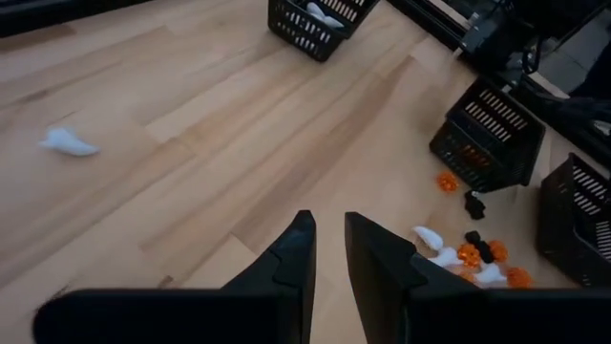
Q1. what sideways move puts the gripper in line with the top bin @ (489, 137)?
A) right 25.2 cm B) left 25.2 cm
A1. A

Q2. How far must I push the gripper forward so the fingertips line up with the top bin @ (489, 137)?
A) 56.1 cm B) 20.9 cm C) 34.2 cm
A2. C

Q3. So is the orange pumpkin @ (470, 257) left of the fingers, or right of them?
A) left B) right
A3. B

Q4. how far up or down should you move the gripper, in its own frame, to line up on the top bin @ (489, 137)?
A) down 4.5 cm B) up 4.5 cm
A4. A

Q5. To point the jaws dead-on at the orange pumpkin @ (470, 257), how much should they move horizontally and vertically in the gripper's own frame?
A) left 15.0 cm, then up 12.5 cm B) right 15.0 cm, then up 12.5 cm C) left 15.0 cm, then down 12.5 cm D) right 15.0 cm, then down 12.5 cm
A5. D

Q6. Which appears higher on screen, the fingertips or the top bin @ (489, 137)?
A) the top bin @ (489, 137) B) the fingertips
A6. A

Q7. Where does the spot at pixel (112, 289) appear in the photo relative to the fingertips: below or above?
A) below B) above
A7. A

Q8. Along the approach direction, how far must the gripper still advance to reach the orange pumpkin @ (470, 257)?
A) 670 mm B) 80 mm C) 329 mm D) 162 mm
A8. D

